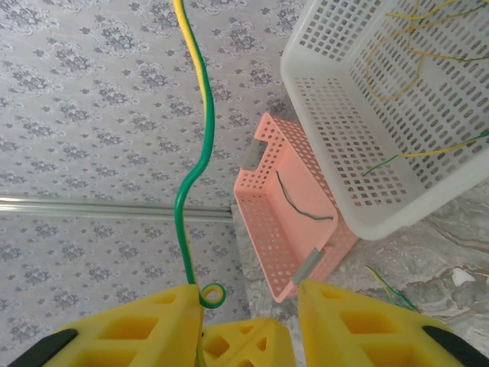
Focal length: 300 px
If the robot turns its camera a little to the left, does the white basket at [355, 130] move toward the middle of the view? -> no
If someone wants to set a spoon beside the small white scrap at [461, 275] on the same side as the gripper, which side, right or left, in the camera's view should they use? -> left
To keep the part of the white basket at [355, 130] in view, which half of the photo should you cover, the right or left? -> left
